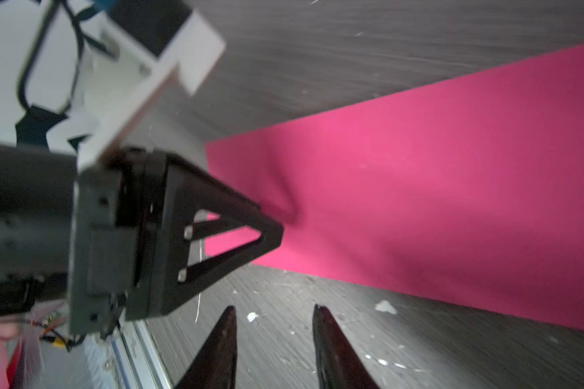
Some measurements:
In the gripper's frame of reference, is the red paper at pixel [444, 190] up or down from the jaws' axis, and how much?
2.9 cm up
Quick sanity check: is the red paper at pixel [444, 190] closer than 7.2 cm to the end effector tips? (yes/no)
No
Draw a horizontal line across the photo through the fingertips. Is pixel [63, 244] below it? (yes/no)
No
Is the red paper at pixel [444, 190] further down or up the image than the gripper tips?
Up
